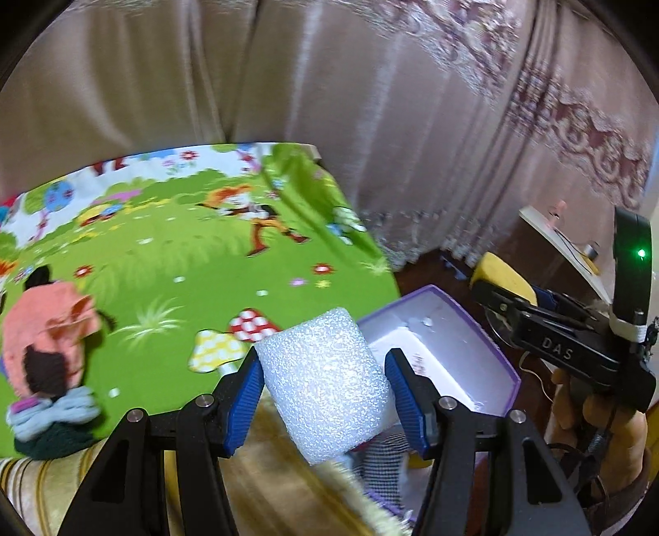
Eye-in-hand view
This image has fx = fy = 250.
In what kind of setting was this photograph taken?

It appears to be a domestic room with long, patterned curtains.

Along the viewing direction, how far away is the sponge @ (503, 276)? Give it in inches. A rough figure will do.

7 inches.

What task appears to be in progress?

Moving a white foam-like piece with a gripper

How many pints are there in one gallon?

Eight pints

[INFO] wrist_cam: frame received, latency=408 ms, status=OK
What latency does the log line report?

The log line reports a latency of 408 ms.

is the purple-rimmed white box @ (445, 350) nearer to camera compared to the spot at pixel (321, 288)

No.

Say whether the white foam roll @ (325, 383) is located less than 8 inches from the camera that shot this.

Yes.

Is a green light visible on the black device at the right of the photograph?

Yes, a green light is visible on that device.

